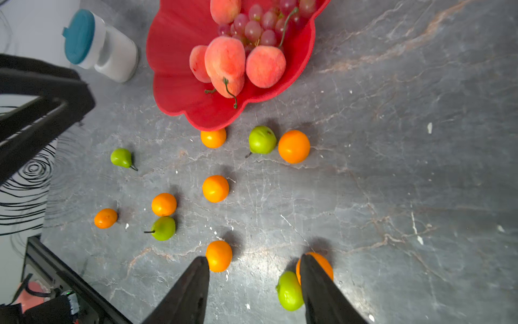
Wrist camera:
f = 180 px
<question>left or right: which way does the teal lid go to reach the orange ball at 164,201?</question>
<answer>right</answer>
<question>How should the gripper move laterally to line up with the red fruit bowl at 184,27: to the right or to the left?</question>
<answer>left</answer>
